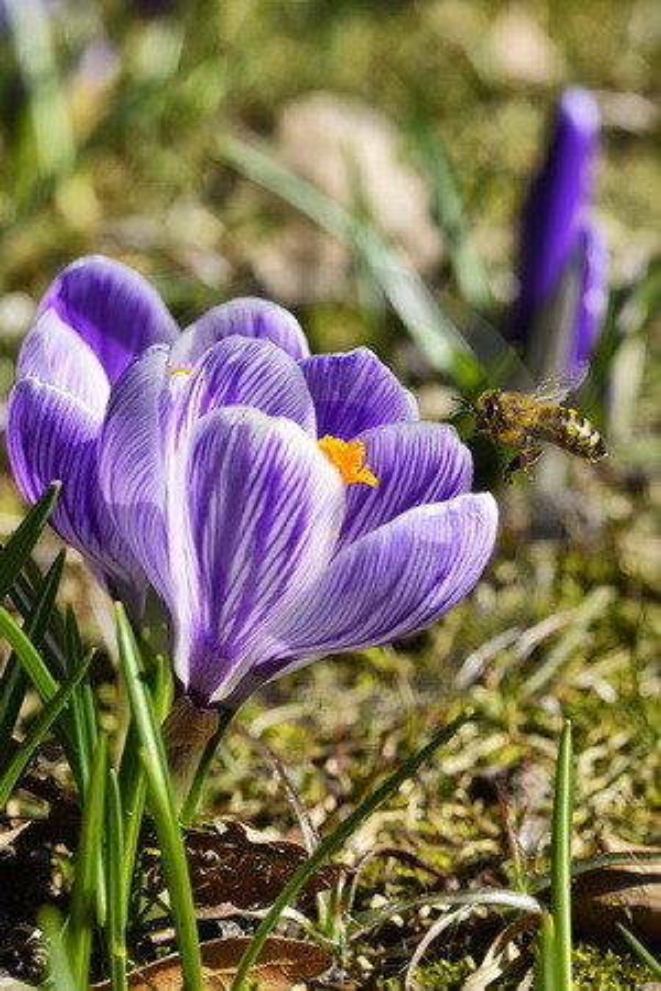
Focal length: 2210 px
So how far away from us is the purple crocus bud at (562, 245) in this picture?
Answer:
Around 14.4 inches
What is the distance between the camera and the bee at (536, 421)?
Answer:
Around 9.9 inches
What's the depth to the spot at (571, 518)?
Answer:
Around 14.6 inches
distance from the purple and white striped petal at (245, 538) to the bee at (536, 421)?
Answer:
Around 1.9 inches
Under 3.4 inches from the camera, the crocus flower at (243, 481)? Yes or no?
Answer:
No
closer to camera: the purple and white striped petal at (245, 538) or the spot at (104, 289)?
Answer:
The purple and white striped petal at (245, 538)
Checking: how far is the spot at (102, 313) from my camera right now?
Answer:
Around 9.8 inches
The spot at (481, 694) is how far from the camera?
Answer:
Around 12.5 inches
